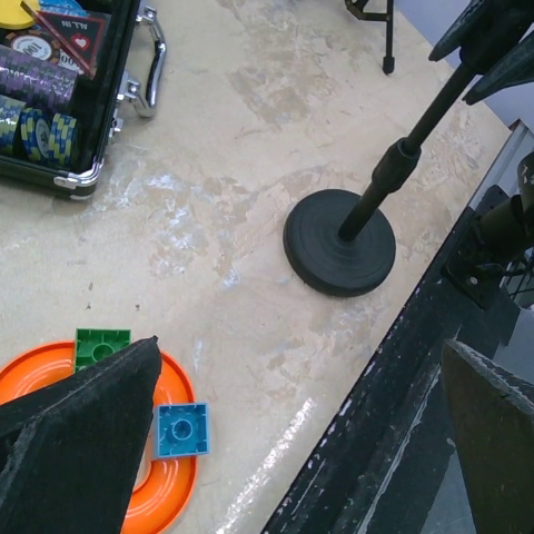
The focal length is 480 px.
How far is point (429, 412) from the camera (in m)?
0.44
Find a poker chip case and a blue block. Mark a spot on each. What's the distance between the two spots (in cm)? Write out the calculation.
Poker chip case: at (67, 177), depth ≈ 32.8 cm
Blue block: at (178, 428), depth ≈ 30.4 cm
Offset in the image plane ≈ 18.6 cm
Depth offset = 32.8 − 30.4 = 2.4 cm
Total distance = √(offset in the image plane² + depth offset²) = √(18.6² + 2.4²) = 18.8 cm
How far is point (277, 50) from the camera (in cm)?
55.3
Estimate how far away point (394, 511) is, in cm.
38.1
